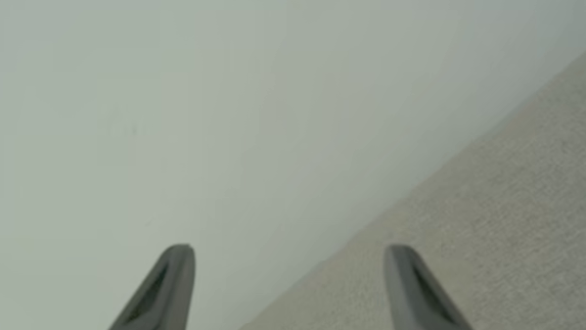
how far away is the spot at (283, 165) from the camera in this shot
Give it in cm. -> 63.9 centimetres.
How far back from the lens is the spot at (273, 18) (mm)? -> 567 millimetres.
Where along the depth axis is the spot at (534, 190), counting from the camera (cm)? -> 31.0 centimetres.
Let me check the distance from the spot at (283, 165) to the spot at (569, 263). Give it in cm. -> 42.6 centimetres.
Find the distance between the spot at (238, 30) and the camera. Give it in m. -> 0.577 metres.
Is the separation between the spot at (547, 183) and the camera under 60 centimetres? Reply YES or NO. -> YES.
